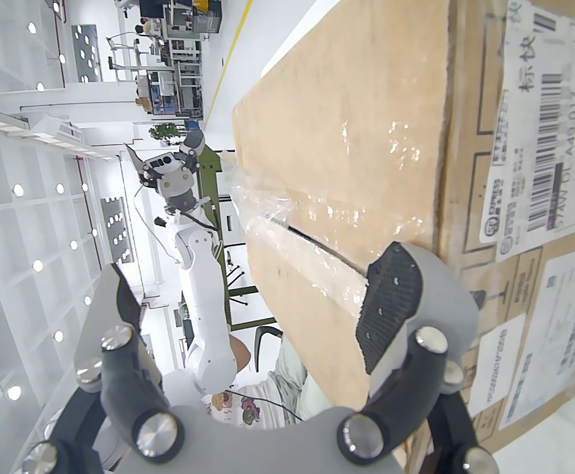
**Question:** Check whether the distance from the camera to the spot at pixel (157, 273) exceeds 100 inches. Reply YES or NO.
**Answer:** YES

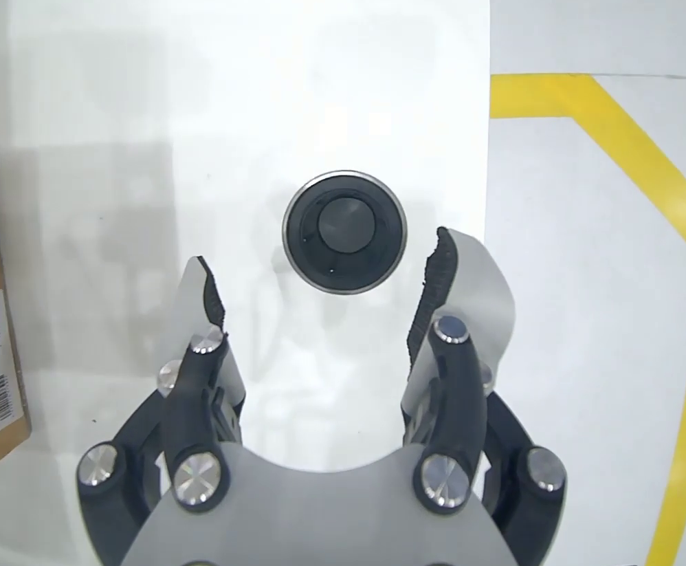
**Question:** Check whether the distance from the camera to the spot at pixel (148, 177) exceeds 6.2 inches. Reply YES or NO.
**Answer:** YES

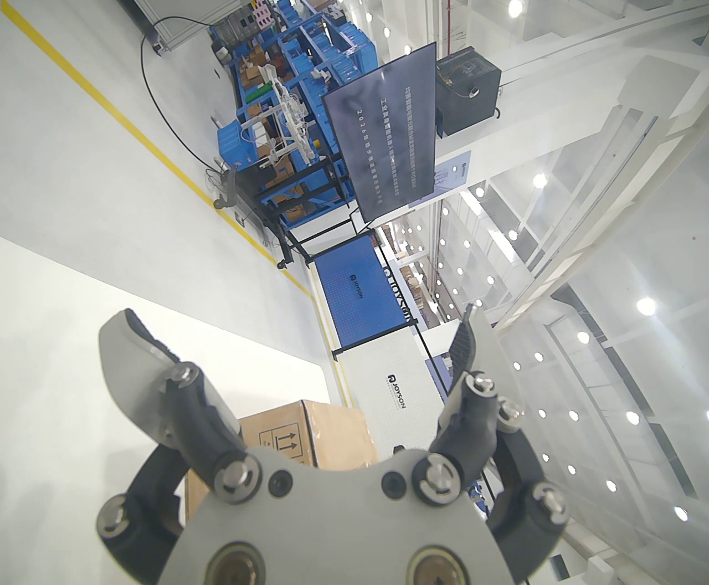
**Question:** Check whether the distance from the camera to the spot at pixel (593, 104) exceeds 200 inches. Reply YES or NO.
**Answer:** NO

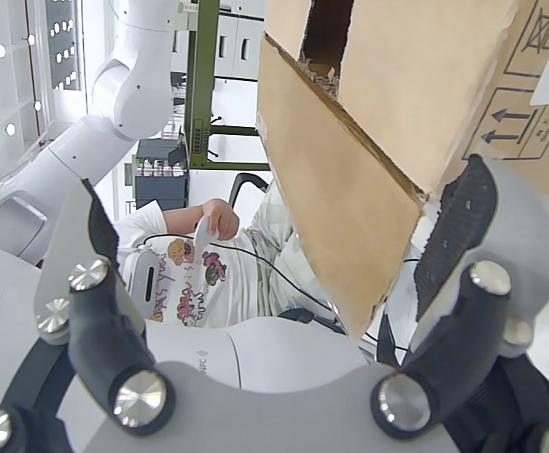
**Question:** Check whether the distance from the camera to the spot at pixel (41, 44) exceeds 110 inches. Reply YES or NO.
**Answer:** YES

